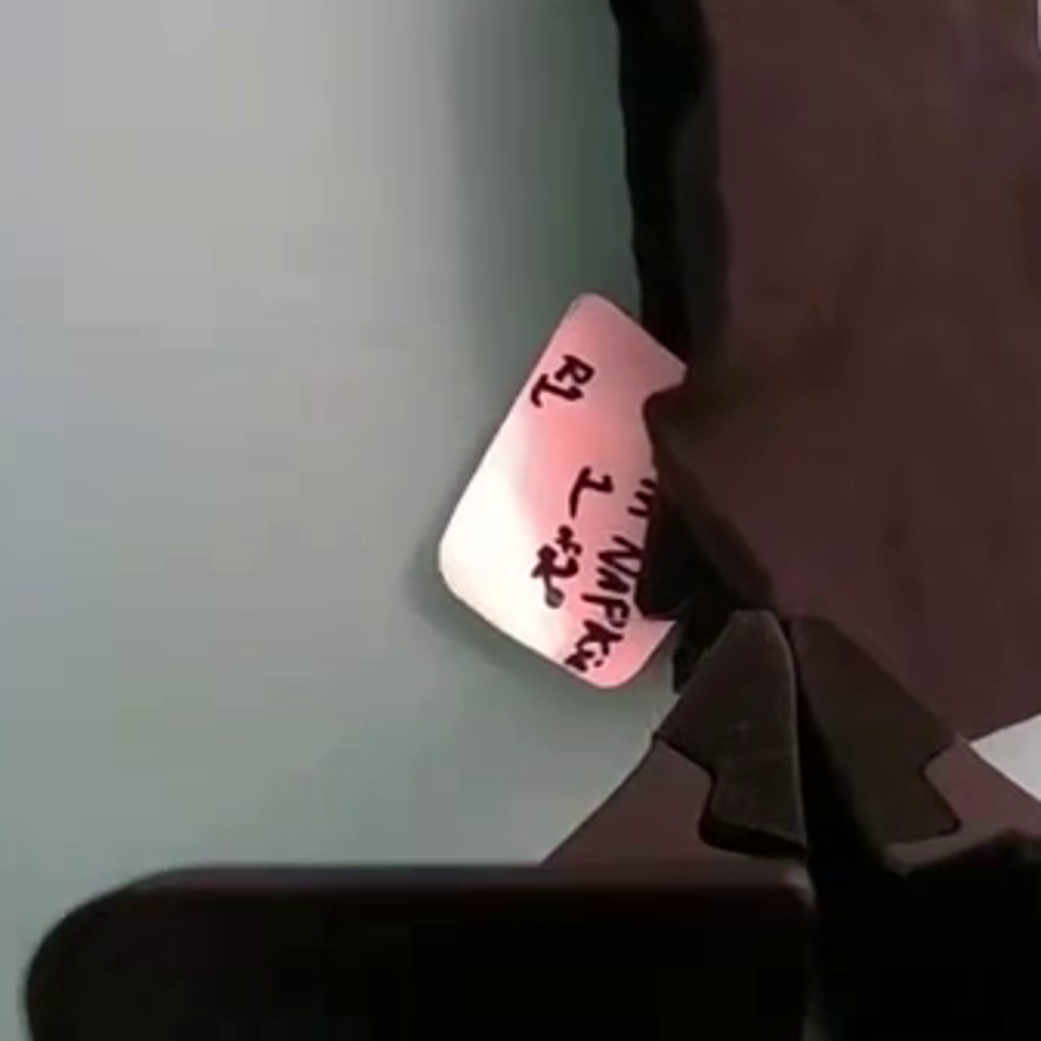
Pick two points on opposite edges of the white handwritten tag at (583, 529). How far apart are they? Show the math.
True size: about 5.0 cm
Opposite edges: (520, 641), (679, 361)
Size in pixels = sqrt((679 - 520)^2 + (641 - 361)^2) = 322 px
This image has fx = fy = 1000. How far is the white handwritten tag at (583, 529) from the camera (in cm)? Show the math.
Depth = focal length * true size / size in pixels = 1000 * 5.0 / 322 = 15.5 cm
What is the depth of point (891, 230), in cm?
17.7
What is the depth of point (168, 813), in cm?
11.7
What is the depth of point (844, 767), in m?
0.07
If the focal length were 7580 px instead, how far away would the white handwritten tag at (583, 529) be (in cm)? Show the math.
Depth = focal length * true size / size in pixels = 7580 * 5.0 / 322 = 117.7 cm
